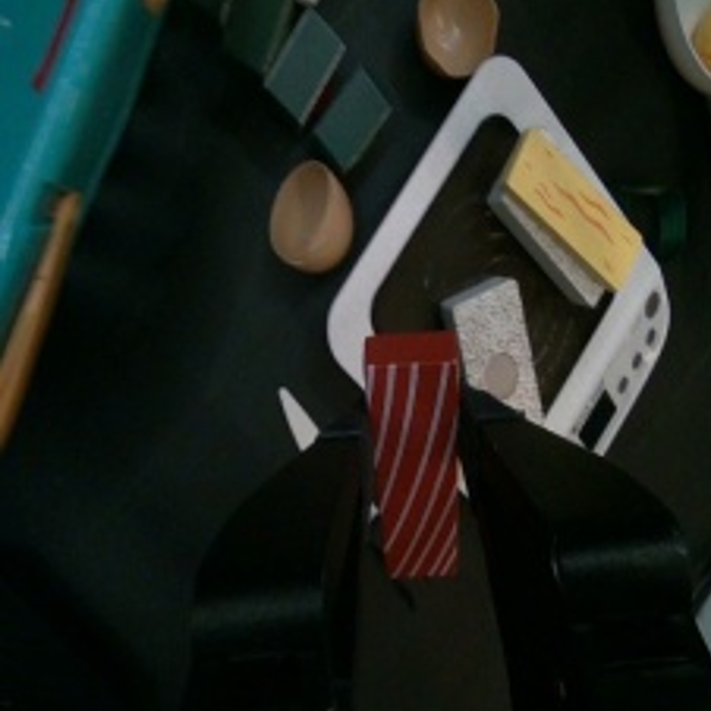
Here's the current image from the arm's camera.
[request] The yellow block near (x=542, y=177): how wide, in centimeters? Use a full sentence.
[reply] In reality, the yellow block near (x=542, y=177) is 3.0 centimeters wide.
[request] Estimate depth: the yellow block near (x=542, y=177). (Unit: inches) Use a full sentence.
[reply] Along the camera's viewing axis, the yellow block near (x=542, y=177) is 9.5 inches out.
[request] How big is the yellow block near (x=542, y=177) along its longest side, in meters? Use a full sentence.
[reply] From one end to the other, the yellow block near (x=542, y=177) is roughly 0.078 meters.
